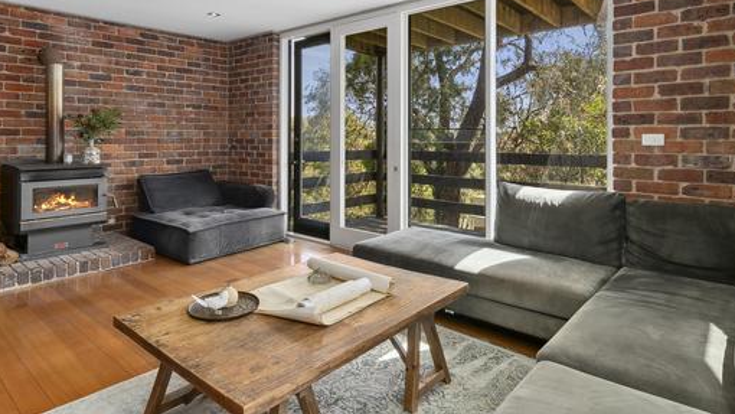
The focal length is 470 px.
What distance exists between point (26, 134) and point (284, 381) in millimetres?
4337

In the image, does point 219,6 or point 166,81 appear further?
point 166,81

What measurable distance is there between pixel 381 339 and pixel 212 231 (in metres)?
3.11

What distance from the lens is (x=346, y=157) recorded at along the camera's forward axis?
4917 mm

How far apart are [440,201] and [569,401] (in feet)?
9.68

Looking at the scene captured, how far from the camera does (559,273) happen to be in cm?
263

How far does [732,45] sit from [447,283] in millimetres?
2179

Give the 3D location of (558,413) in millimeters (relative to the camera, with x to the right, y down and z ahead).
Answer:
(509, 550, 1300)

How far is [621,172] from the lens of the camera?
3177mm

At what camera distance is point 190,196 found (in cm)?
525

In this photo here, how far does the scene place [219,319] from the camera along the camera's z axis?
5.75 ft

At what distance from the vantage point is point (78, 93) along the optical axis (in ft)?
15.1

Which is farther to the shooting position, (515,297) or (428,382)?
(515,297)

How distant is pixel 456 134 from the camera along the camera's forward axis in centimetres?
408

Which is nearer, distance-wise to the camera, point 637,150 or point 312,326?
point 312,326

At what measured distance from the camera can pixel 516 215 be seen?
3.25 metres

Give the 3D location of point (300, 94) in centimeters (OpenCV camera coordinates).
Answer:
(-79, -132, 548)

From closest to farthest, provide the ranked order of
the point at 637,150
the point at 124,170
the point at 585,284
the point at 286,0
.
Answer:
the point at 585,284 → the point at 637,150 → the point at 286,0 → the point at 124,170

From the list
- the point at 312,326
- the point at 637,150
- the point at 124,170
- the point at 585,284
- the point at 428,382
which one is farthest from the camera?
the point at 124,170

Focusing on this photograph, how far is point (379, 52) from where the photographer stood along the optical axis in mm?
4607

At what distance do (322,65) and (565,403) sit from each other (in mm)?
4529

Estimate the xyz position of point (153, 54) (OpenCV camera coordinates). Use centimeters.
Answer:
(-239, -170, 514)

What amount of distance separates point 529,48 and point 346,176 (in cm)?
216
